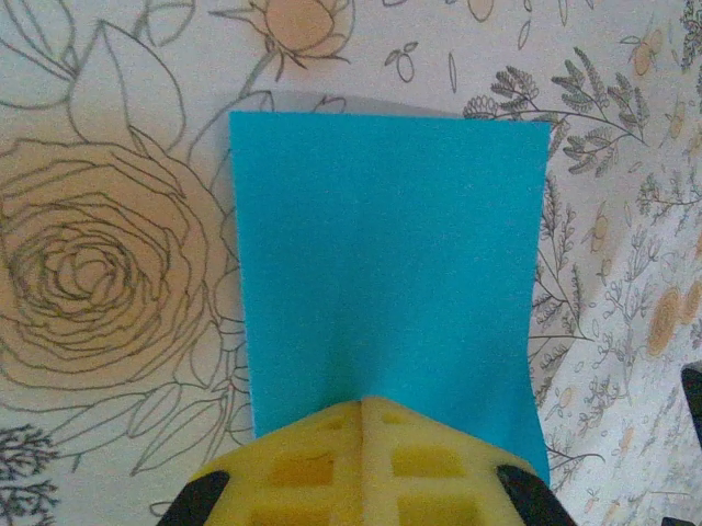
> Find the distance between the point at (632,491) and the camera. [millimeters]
259 mm
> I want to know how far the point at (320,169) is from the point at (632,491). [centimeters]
30.0 cm
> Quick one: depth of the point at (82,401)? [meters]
0.067 m
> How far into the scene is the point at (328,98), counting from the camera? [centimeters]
8.0 cm
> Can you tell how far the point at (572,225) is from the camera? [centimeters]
14.5 cm
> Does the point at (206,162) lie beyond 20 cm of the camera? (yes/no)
No
